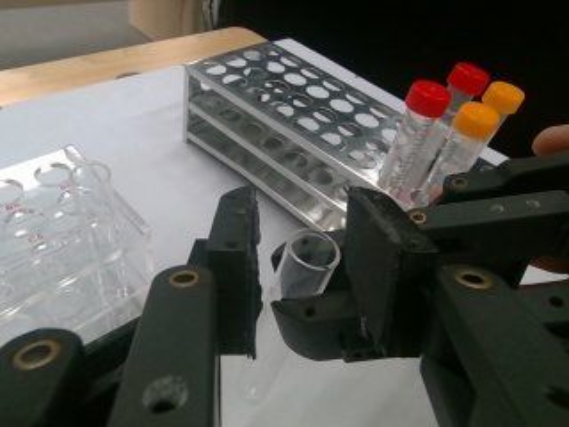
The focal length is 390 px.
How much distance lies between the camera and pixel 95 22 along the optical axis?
2027 millimetres

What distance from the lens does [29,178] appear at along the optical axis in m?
0.184

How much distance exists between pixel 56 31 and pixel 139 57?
183.3 centimetres

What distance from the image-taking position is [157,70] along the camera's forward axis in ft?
1.530

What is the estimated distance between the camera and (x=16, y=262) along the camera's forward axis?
15.1 cm

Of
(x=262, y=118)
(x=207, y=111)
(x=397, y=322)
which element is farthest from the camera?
(x=207, y=111)

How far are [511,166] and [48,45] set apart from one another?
7.093ft

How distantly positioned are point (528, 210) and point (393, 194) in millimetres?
120

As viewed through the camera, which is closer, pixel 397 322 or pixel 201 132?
pixel 397 322

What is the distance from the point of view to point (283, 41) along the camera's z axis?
559mm

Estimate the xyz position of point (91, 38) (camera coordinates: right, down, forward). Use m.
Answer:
(-0.977, -0.888, 1.891)

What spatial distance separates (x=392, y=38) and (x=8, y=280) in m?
1.119

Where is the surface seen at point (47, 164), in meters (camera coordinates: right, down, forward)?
(-0.124, -0.026, 0.194)

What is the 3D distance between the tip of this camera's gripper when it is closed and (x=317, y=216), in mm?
177

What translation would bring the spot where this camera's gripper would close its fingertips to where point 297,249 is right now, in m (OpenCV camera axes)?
(0.001, 0.010, 0.019)

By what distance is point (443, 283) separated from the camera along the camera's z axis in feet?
0.221

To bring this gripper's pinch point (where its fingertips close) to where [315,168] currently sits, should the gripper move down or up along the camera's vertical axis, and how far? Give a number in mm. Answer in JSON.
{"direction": "up", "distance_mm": 35}

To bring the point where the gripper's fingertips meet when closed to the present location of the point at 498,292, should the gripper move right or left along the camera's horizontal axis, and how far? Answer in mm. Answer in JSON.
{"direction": "right", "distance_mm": 32}

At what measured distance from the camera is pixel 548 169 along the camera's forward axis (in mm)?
128

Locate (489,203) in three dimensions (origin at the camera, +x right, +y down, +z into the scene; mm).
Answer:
(63, -3, 121)

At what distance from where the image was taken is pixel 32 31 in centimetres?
182.6

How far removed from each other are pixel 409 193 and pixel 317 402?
13.3 centimetres

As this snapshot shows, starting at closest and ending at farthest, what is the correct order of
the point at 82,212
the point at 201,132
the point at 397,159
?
the point at 82,212 < the point at 397,159 < the point at 201,132

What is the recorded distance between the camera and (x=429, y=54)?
1007 millimetres

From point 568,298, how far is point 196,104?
0.940 ft

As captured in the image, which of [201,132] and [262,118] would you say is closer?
[262,118]
